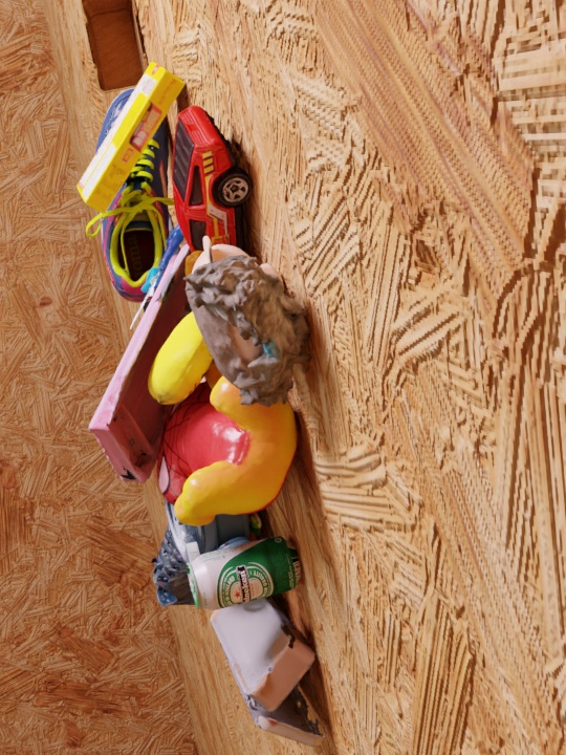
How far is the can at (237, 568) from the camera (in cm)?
90.0
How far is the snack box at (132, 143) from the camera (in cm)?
96.7
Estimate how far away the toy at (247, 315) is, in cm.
71.6
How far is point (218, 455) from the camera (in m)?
0.791
